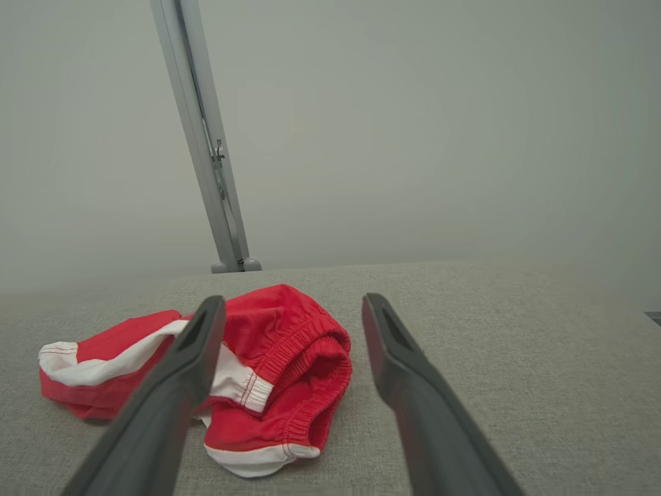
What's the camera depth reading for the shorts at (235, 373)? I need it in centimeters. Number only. 21.5
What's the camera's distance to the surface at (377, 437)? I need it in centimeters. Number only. 23.1
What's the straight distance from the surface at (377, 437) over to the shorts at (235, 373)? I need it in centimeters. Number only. 10.9
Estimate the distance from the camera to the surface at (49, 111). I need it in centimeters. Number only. 60.1
